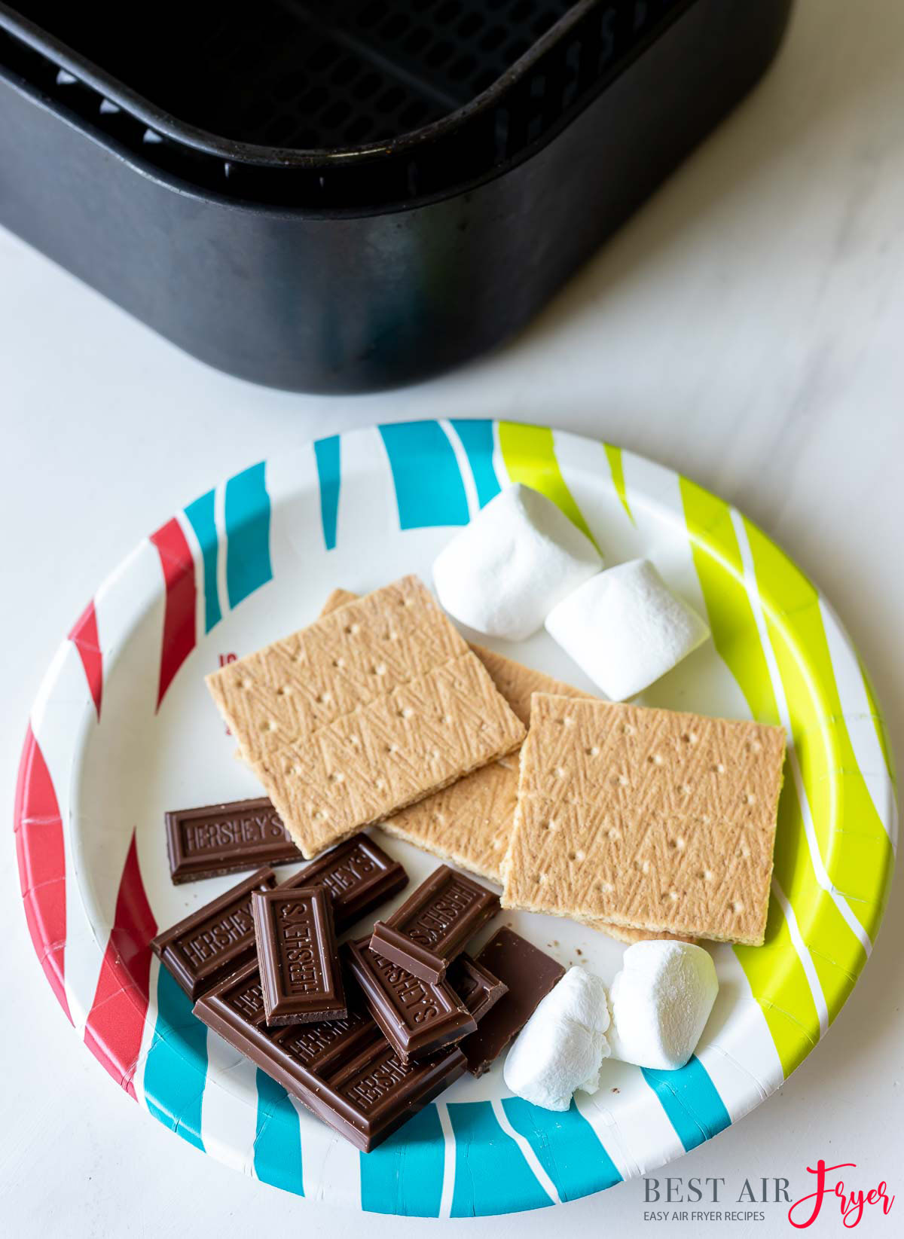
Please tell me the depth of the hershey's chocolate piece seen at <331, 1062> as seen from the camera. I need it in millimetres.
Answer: 404
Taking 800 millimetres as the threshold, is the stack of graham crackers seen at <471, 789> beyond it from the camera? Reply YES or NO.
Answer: NO
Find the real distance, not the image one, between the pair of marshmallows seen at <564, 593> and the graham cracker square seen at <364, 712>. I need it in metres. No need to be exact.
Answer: 0.06
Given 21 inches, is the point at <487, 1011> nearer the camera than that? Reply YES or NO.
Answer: YES
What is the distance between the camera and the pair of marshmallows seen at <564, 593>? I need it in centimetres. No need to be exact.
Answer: 45
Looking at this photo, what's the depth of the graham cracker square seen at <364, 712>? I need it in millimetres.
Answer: 443
